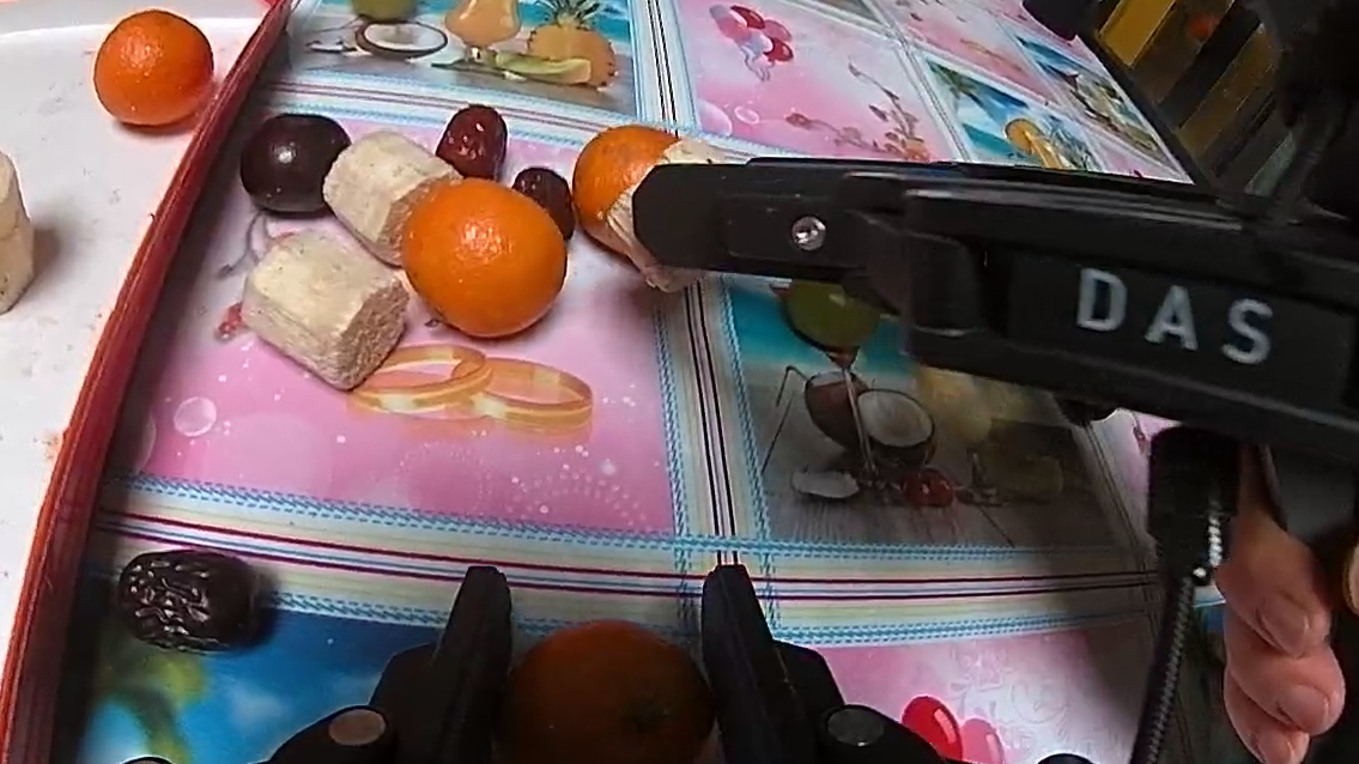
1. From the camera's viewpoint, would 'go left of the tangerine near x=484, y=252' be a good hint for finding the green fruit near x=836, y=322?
No.
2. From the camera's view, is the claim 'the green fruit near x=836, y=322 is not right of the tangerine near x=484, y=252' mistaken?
Yes.
